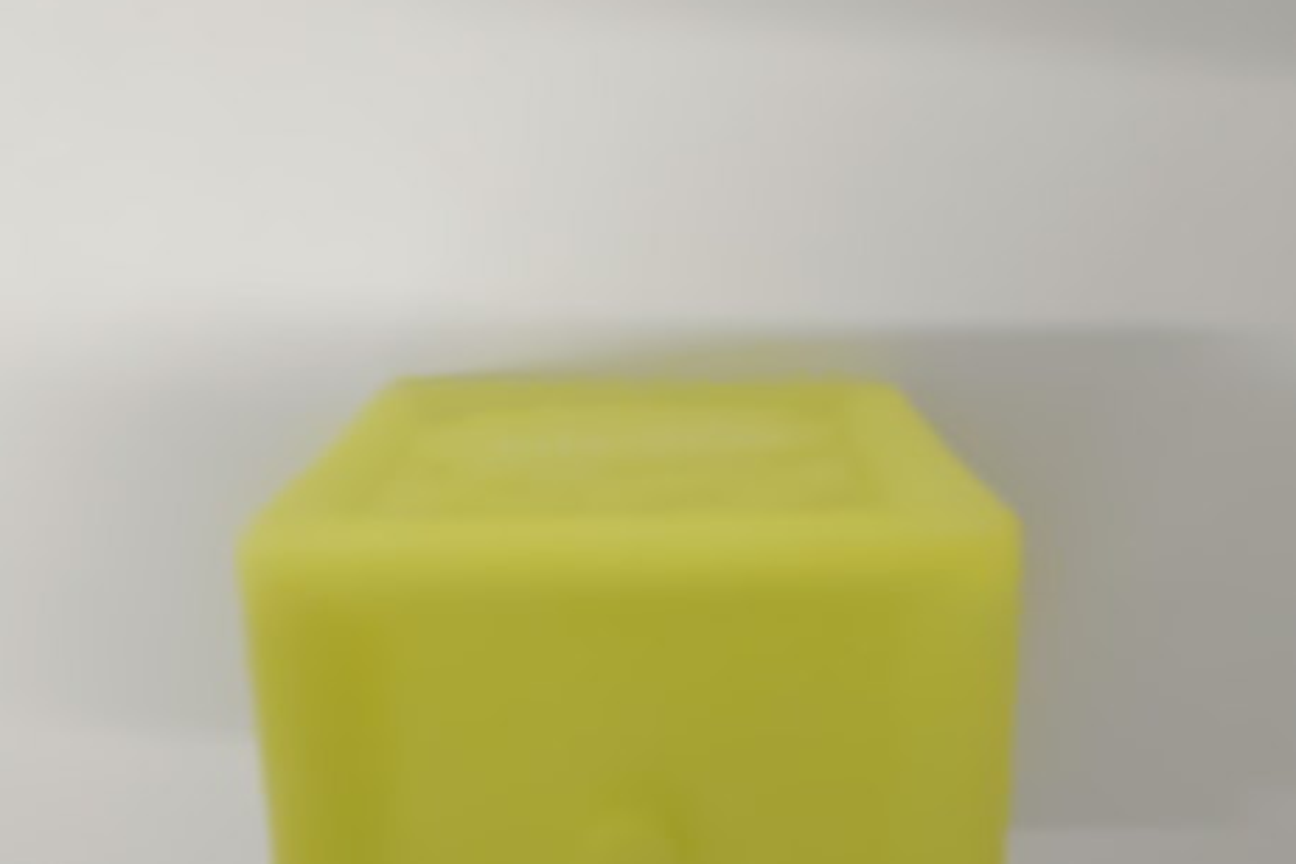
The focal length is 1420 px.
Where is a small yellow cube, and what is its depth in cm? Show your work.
Pixel: (635, 666)
Opposite edges: (267, 782), (1005, 782)
Size in the image = 1005 - 267 = 738 px
Real size ≈ 5.7 cm
Depth = focal length · real size / size in the image = 1420 · 5.7 / 738 = 11.0 cm
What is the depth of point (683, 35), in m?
0.141
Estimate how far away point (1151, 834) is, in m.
0.166
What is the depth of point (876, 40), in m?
0.141
